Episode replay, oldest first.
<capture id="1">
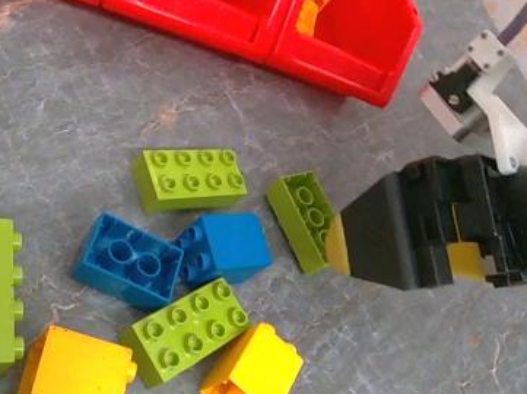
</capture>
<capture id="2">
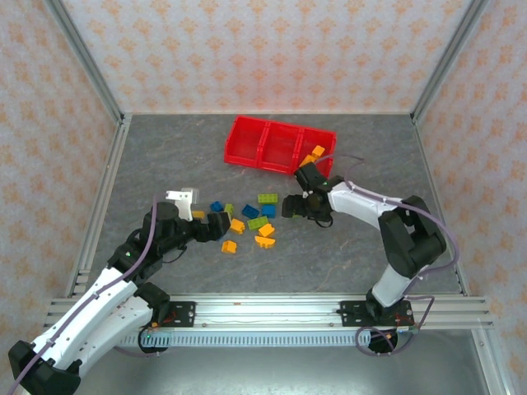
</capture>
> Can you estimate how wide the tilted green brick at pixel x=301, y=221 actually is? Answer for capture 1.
3.7 cm
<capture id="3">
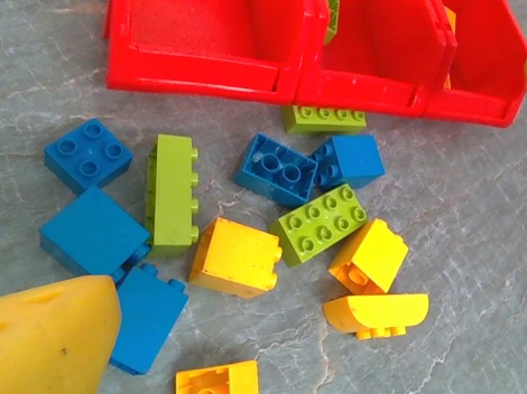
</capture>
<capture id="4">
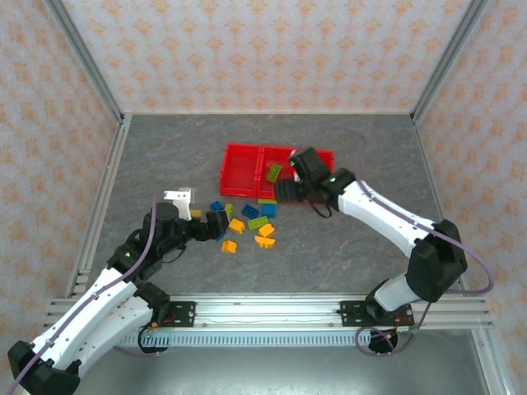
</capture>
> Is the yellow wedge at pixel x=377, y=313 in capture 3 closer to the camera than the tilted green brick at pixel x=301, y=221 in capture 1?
yep
